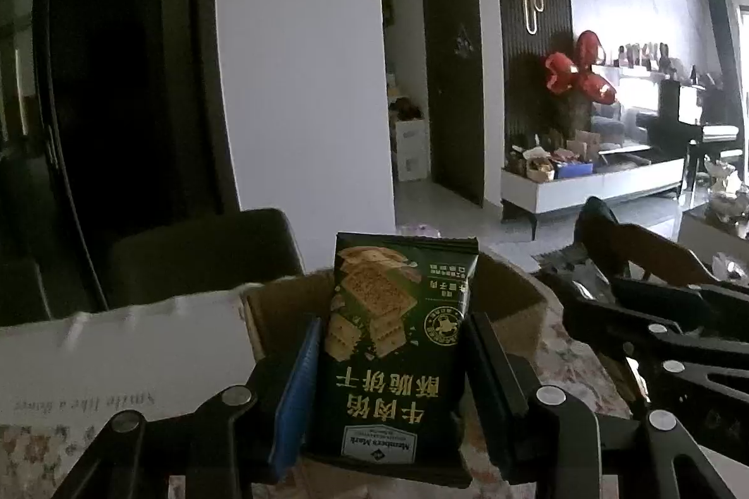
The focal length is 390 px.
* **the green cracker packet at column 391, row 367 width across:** 41 mm
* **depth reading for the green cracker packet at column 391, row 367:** 109 mm
